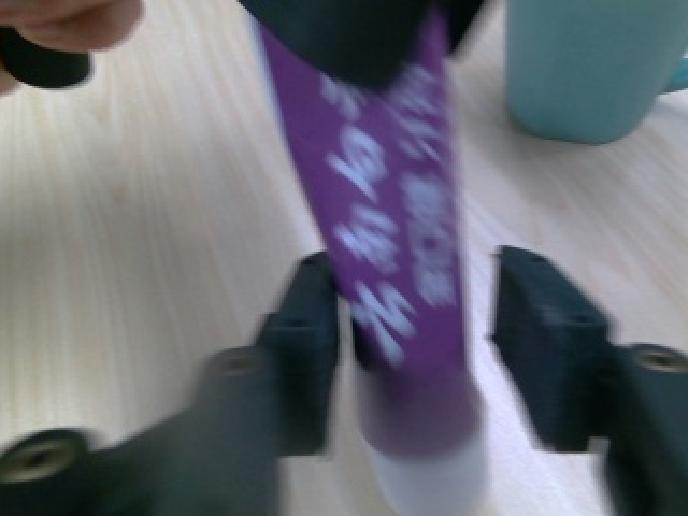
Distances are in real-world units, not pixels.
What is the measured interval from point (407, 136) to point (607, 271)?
0.139m

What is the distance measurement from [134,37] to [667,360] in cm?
38.0

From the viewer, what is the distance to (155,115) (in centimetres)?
28.9

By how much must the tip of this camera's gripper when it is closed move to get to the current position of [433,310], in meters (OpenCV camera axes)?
(0.003, 0.003, -0.006)

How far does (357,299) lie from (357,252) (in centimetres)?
1.1

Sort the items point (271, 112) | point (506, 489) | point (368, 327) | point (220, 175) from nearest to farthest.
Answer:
point (368, 327)
point (506, 489)
point (220, 175)
point (271, 112)

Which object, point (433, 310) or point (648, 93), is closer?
point (433, 310)

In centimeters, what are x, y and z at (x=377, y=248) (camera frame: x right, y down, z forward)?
(0.7, -0.2, 9.9)

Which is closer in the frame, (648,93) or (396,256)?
(396,256)

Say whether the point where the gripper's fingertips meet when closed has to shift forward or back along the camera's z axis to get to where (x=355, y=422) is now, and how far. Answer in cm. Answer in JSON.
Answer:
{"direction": "forward", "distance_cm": 5.9}

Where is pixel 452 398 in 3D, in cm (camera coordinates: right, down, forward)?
(2.7, 3.5, 11.4)

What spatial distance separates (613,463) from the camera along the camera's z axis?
0.068m

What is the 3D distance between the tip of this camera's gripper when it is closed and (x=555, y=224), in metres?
0.118

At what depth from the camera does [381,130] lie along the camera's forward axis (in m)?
0.085

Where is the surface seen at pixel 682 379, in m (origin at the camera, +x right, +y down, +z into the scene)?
(0.048, 0.017, 0.062)

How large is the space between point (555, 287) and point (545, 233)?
12.4 centimetres

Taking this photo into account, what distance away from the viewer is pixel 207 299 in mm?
210

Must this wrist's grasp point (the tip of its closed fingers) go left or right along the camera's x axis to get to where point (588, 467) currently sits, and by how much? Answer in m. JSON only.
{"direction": "right", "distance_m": 0.064}

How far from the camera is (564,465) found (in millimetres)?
149

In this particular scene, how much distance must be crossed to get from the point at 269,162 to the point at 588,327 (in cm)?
20.4

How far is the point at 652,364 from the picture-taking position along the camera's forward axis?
0.066 meters

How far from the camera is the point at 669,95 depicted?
0.742 ft

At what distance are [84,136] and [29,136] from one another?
0.130 feet

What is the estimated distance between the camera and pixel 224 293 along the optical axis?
0.210 meters

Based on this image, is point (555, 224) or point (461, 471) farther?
point (555, 224)

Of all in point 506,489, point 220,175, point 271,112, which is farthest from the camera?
point 271,112

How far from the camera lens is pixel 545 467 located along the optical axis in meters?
0.150
